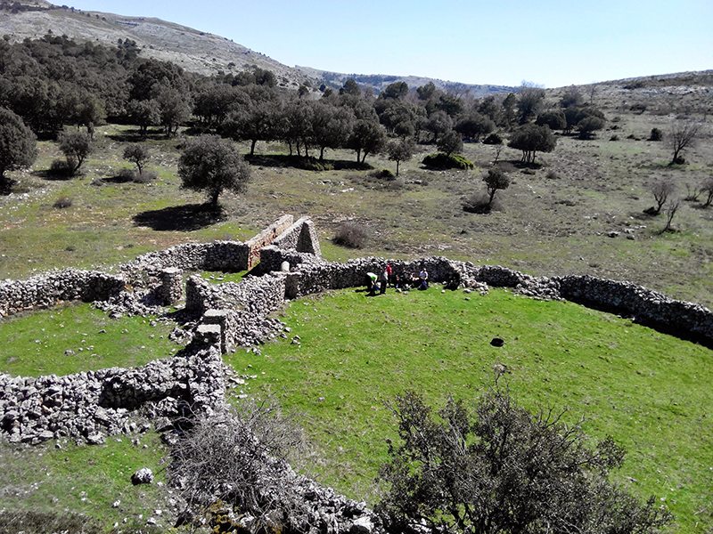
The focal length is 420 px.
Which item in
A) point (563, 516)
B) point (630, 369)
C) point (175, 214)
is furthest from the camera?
point (175, 214)

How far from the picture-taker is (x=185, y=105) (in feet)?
201

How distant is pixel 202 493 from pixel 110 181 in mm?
36252

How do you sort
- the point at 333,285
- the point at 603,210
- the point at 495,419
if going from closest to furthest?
the point at 495,419, the point at 333,285, the point at 603,210

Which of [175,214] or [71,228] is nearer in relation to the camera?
[71,228]

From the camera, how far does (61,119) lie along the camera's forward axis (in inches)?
1987

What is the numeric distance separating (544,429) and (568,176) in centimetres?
5200

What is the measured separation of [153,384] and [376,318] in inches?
355

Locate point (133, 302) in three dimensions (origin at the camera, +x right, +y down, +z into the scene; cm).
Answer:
(-886, 140, 1684)

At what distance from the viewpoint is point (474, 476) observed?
6.36 metres

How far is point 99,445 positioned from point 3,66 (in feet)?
280

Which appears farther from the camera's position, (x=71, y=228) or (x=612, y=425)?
(x=71, y=228)

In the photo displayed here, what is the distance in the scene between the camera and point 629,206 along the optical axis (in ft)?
128

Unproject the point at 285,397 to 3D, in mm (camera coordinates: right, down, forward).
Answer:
(-2043, 3764, 12242)

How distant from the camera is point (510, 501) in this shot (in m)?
6.16

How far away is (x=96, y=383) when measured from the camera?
1083 centimetres

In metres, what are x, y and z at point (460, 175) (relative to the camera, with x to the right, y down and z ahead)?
(12.68, -11.16, 51.88)

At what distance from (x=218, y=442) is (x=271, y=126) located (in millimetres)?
50911

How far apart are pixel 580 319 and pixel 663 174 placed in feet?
143

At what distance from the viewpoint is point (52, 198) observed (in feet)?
101

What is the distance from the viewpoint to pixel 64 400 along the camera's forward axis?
1020 cm

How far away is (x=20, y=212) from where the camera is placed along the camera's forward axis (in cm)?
2761

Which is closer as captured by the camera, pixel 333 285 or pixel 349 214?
pixel 333 285
